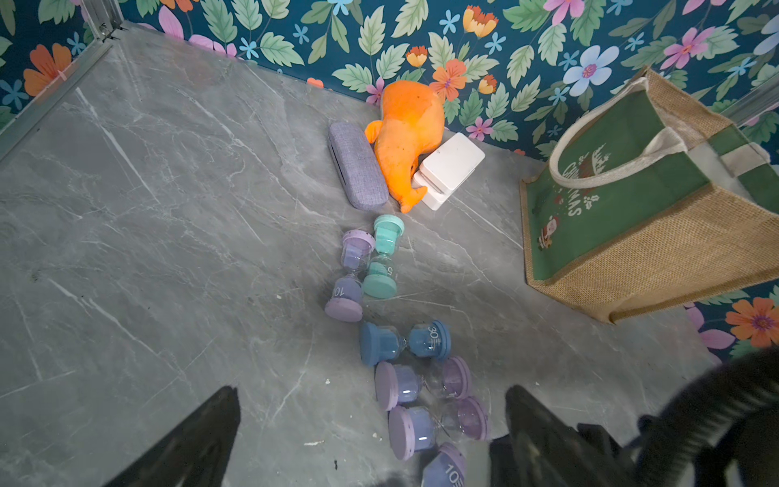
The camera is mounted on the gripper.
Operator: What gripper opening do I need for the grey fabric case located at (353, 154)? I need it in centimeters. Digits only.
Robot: 6.2
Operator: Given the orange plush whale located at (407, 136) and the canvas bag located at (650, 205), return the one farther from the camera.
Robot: orange plush whale
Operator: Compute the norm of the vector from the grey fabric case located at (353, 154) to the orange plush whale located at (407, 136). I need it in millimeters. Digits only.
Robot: 92
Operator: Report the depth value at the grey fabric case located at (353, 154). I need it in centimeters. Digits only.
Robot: 40.8
